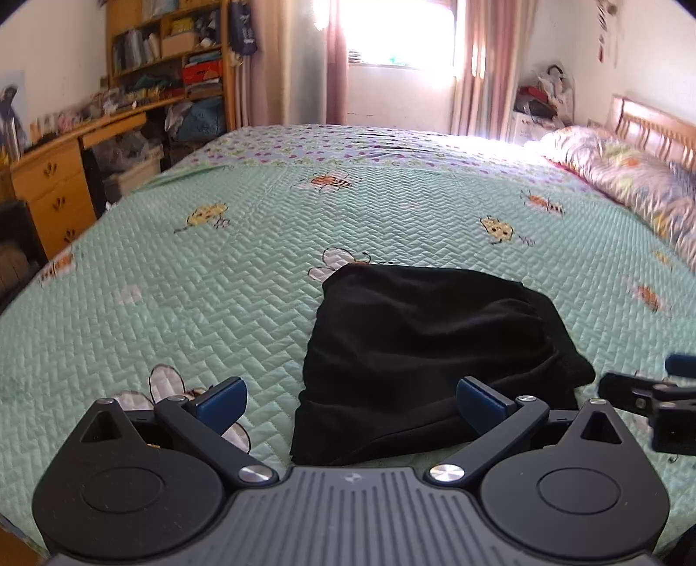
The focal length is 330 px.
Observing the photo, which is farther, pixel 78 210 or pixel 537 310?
pixel 78 210

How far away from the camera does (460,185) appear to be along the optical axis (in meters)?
0.809

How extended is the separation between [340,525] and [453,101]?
270.3 cm

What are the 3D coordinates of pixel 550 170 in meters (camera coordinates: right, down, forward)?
(0.896, -0.517, 1.195)

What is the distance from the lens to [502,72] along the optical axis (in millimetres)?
1901

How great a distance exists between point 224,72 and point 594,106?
8.402 ft

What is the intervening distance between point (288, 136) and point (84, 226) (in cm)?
102.8

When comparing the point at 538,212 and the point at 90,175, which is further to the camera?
the point at 90,175

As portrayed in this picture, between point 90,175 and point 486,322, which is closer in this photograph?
point 486,322

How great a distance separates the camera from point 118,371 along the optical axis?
292mm

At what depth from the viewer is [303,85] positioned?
2022 mm

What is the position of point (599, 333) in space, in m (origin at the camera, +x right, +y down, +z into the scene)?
(0.361, 0.066, 0.364)

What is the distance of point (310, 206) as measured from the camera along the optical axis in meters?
0.641

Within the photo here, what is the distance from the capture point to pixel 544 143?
4.670 feet

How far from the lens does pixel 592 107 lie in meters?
1.613

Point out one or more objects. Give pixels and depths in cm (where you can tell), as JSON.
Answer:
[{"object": "floral pillow", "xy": [628, 174]}, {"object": "wide bed", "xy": [217, 279], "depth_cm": 44.0}]

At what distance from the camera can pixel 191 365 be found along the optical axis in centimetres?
31.2

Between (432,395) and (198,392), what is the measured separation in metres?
0.219
